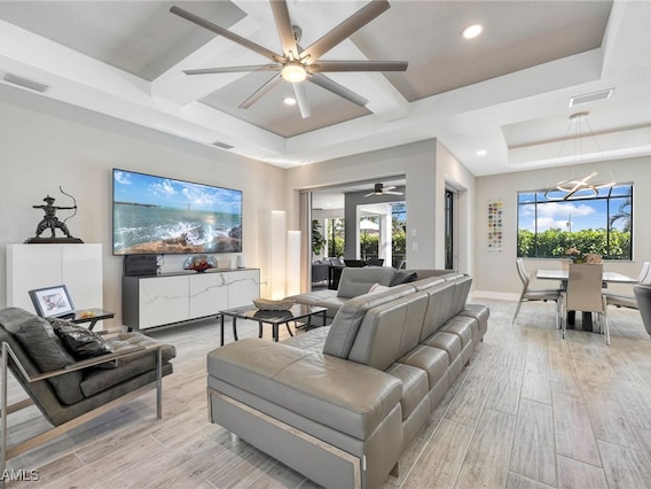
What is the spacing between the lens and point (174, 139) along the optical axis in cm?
477

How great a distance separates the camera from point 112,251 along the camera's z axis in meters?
4.06

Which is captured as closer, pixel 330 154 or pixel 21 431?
pixel 21 431

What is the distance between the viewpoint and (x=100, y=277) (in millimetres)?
3686

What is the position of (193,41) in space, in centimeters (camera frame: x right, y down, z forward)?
(-128, -197, 298)

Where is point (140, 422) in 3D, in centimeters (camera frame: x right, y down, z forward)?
(-128, 123, 212)

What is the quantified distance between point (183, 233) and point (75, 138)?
68.6 inches

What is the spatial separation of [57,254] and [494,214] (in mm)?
7951

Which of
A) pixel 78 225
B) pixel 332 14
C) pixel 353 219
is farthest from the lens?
pixel 353 219

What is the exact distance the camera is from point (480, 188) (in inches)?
292

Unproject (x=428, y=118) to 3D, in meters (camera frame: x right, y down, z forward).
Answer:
(1.38, -1.69, 4.11)

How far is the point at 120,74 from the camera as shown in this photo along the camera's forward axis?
136 inches

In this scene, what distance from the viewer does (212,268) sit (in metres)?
5.03

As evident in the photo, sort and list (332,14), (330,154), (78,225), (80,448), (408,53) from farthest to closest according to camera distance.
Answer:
1. (330,154)
2. (78,225)
3. (408,53)
4. (332,14)
5. (80,448)

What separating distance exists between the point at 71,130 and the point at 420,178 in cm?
474

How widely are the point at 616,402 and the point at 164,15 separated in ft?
15.9

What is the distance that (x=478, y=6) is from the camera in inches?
98.5

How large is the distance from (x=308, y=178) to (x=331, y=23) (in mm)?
4003

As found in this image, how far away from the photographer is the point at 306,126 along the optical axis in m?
5.23

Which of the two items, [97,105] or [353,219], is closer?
[97,105]

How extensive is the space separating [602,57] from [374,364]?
3681mm

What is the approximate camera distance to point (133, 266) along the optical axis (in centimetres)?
411

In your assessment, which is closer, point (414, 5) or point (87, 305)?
point (414, 5)
